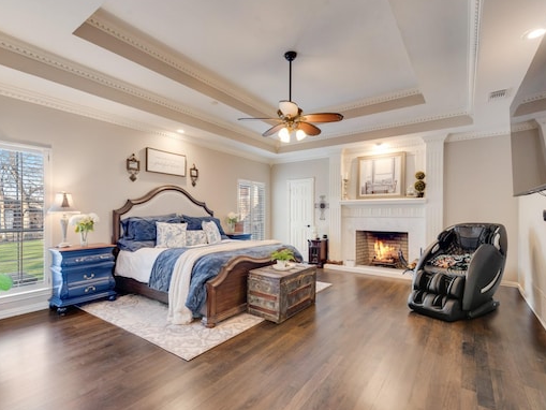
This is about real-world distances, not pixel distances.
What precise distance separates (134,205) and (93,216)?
89 cm

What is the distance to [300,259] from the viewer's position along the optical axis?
15.1 ft

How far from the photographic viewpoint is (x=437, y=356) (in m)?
2.58

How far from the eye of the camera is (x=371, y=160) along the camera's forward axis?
21.0ft

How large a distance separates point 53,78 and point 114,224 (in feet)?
6.93

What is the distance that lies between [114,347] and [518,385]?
11.0ft

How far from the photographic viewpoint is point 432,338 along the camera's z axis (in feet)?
9.70

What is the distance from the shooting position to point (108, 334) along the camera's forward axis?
2.96m

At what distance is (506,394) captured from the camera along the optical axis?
2.04 meters

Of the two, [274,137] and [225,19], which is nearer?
[225,19]

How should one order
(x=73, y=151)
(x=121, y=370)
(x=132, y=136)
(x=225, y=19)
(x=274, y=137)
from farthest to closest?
(x=274, y=137) → (x=132, y=136) → (x=73, y=151) → (x=225, y=19) → (x=121, y=370)

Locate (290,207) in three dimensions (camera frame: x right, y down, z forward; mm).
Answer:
(442, 78, 7575)

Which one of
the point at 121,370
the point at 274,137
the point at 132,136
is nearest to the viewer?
the point at 121,370

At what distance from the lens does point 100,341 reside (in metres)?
2.79

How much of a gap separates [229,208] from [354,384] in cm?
489

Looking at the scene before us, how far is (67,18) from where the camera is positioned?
2624mm

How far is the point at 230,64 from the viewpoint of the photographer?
3825mm

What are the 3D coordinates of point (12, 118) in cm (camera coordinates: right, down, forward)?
(-317, -105, 353)

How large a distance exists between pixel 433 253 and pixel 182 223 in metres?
3.95

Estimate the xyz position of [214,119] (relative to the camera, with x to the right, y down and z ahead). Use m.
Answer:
(-1.07, -1.54, 5.32)

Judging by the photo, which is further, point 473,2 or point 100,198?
point 100,198

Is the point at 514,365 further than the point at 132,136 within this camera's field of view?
No

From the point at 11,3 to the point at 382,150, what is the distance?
5.97 m
